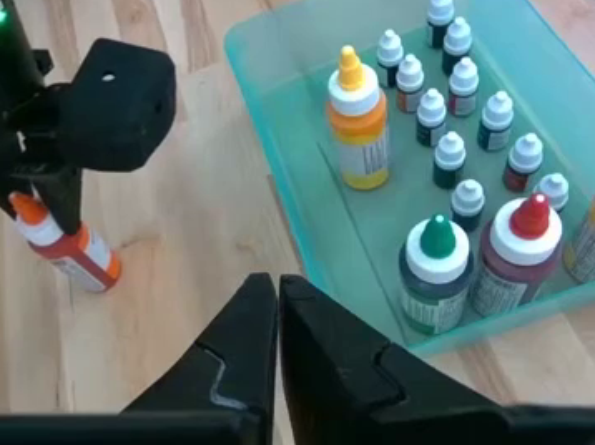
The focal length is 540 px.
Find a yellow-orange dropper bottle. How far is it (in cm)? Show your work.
Position in the image: (356, 107)
Edges: (330, 119), (386, 116)
Apparent size = sqrt((386 - 330)^2 + (119 - 116)^2) = 56 px
True size ≈ 3.2 cm
Distance = focal length * true size / apparent size = 540 * 3.2 / 56 = 30.9 cm
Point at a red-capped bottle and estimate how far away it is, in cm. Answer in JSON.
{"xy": [522, 233], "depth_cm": 23.4}
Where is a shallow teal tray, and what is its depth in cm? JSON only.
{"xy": [348, 223], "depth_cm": 36.8}
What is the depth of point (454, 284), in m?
0.25
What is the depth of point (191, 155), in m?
0.43
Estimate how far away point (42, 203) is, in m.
0.32
